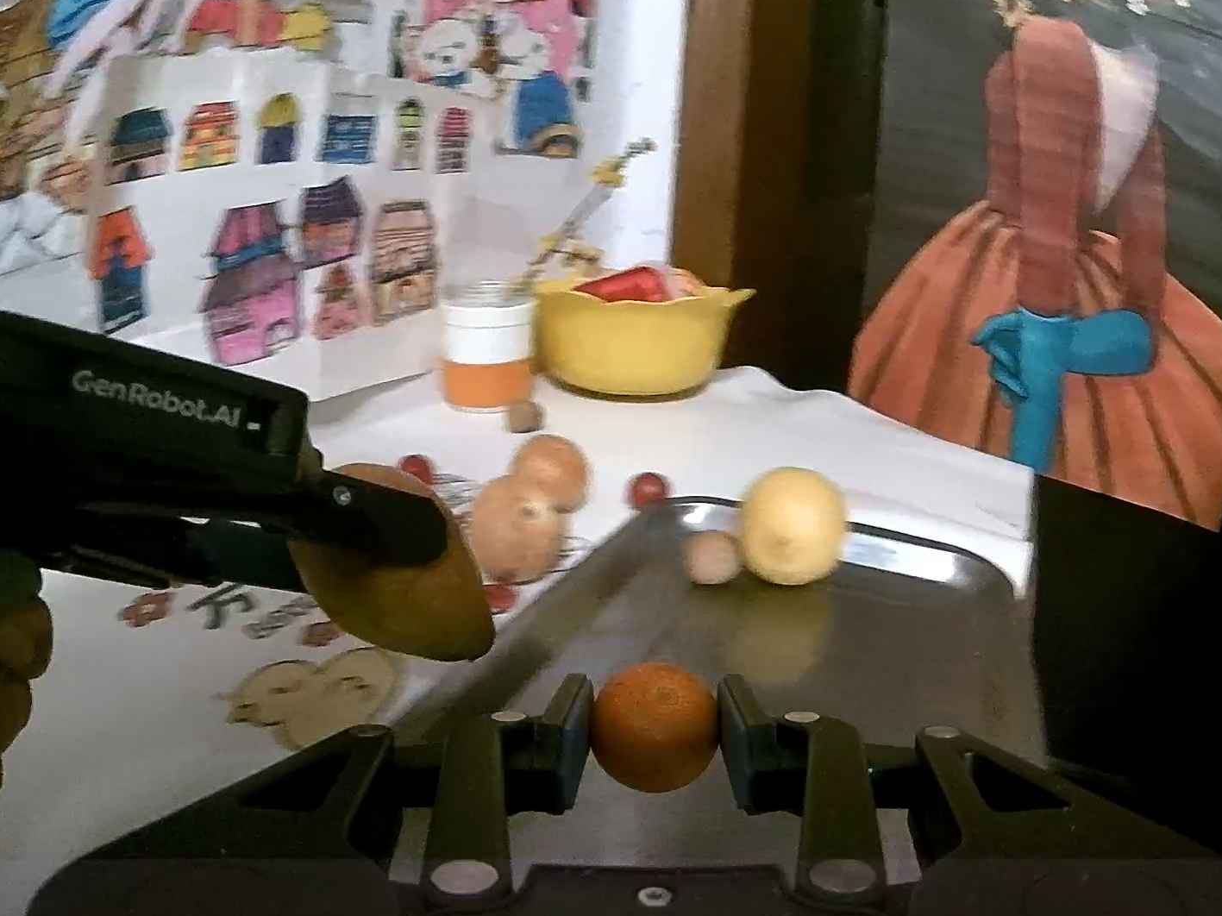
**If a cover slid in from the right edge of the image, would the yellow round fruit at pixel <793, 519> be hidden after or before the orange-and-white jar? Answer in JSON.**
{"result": "before"}

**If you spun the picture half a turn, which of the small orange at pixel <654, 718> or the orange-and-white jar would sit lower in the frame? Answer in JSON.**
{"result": "the orange-and-white jar"}

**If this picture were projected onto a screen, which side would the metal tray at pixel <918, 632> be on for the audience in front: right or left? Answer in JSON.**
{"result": "right"}

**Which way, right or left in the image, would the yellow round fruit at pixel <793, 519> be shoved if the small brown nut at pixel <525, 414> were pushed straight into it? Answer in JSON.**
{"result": "right"}

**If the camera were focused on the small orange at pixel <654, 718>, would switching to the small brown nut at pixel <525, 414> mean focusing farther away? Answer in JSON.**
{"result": "yes"}

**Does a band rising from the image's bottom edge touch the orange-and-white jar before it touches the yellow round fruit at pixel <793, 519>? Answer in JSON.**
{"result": "no"}

